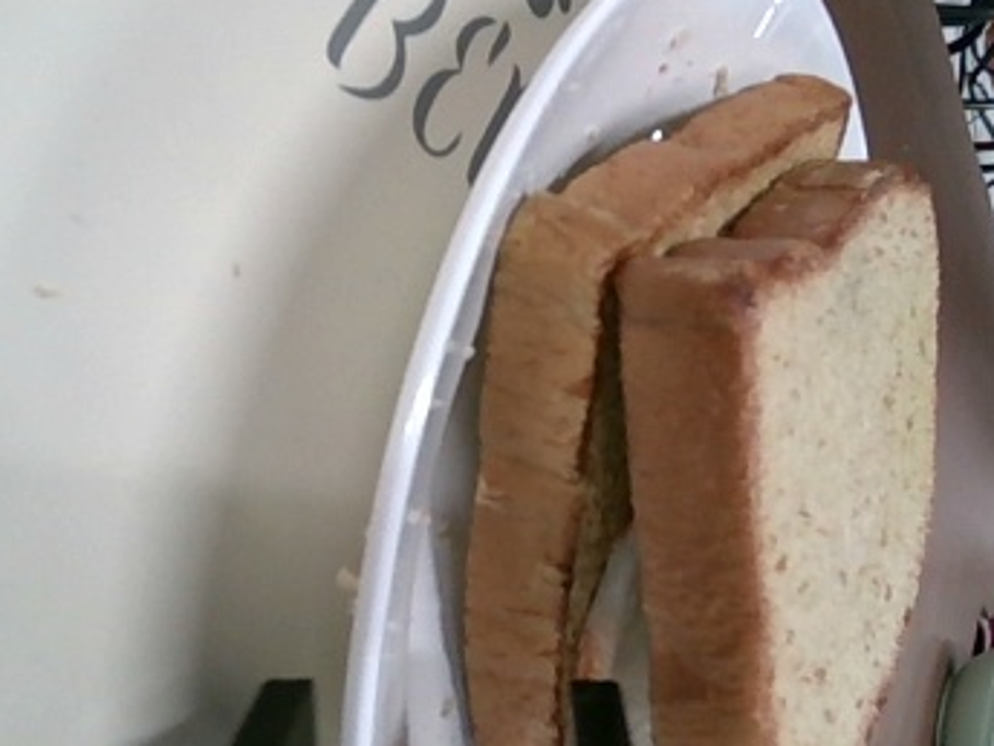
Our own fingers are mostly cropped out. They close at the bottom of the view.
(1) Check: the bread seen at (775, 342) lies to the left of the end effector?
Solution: No.
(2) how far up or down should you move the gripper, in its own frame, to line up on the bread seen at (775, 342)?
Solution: Up: 6.0 centimeters.
